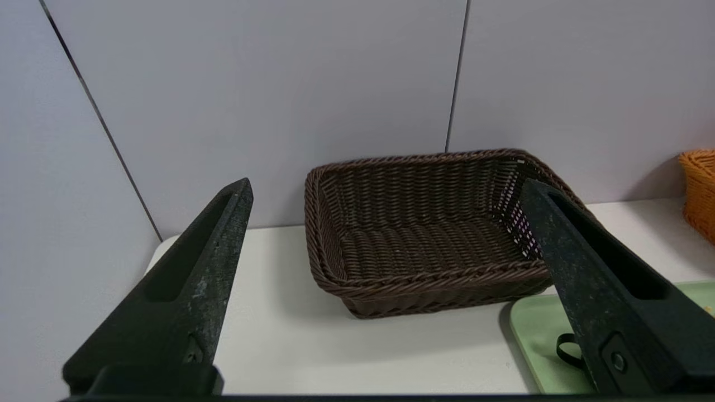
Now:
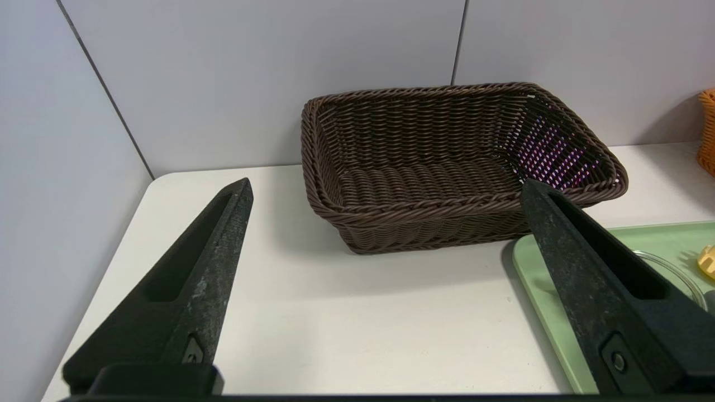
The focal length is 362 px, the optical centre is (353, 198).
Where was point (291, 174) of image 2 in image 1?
[294, 236]
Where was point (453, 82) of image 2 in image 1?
[447, 150]
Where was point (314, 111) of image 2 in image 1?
[316, 180]
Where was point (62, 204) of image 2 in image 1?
[77, 276]
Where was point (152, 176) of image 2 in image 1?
[160, 238]
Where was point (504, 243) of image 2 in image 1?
[501, 306]
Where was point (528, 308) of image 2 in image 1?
[527, 374]
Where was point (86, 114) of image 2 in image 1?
[103, 187]
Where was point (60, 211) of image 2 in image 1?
[74, 283]
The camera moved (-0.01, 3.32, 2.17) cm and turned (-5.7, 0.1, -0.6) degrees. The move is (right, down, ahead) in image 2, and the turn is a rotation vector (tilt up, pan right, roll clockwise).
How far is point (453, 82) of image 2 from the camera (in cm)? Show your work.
Match in image 1: (447, 150)
Lens distortion: small
Without the rotation = (447, 150) rotated by (5.7, -0.1, 0.6) degrees = (449, 114)
Shift in y = 114 − 82 = 32 px
Pixels from centre = 114 − 198 = -84 px
Depth = (focal length × move down − pixels from centre × move ahead) ÷ shift = (362 × 3.32 − (-84) × 2.17) ÷ 32 = (1201.84 − (-182.28)) ÷ 32 = 1384.12 ÷ 32 = 43.3 cm
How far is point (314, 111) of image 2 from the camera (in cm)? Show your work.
Match in image 1: (316, 180)
Lens distortion: small
Without the rotation = (316, 180) rotated by (5.7, -0.1, 0.6) degrees = (315, 143)
Shift in y = 143 − 111 = 32 px
Pixels from centre = 143 − 198 = -55 px
Depth = (focal length × move down − pixels from centre × move ahead) ÷ shift = (362 × 3.32 − (-55) × 2.17) ÷ 32 = (1201.84 − (-119.35)) ÷ 32 = 1321.19 ÷ 32 = 41.3 cm
